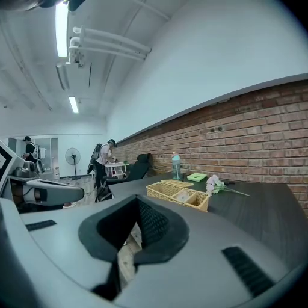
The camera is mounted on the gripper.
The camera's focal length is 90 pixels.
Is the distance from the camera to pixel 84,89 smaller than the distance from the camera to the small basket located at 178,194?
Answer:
No.
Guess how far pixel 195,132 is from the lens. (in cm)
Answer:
Along the camera's viewing axis, pixel 195,132 is 94.4 centimeters out.
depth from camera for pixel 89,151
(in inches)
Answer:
The distance between the lens and pixel 89,151 is 152.1 inches.
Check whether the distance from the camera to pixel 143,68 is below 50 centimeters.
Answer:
No.
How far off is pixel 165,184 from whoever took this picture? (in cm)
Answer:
The depth of pixel 165,184 is 55.9 centimeters.
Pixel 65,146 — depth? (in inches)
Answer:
Pixel 65,146 has a depth from the camera of 124.3 inches.
